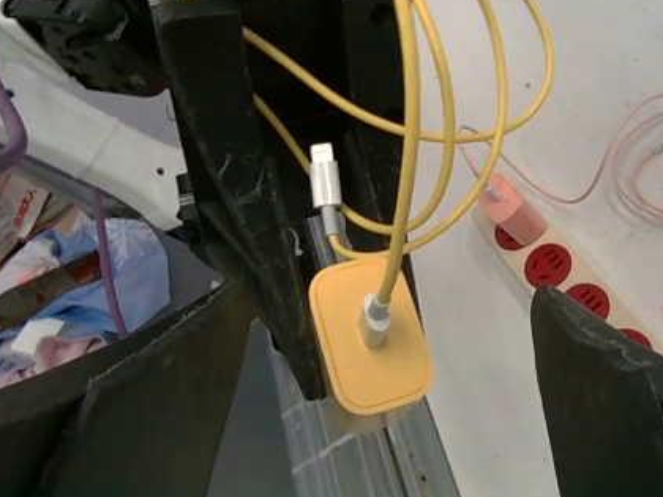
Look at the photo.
Would the pink plug at pixel x=504, y=202 need a longer hook than the yellow plug at pixel x=378, y=368 to pull it in to the camera?
Options: yes | no
Answer:
yes
Suppose the photo fades out column by column, beginning on the right. Is the pink plug at pixel x=504, y=202 gone before the middle of the picture?
Options: no | yes
Answer:
yes
Which direction, left or right, must x grow across the image so that the yellow plug at pixel x=378, y=368 gets a larger x than the cream power strip?
Options: right | left
Answer:
left
If the items were listed from top to bottom as they appear in the image, would the yellow plug at pixel x=378, y=368 come before the cream power strip?
Options: no | yes
Answer:
no
To tow the cream power strip farther from the yellow plug at pixel x=378, y=368, which way should the robot drag it, left or right?
Options: left | right
Answer:
right
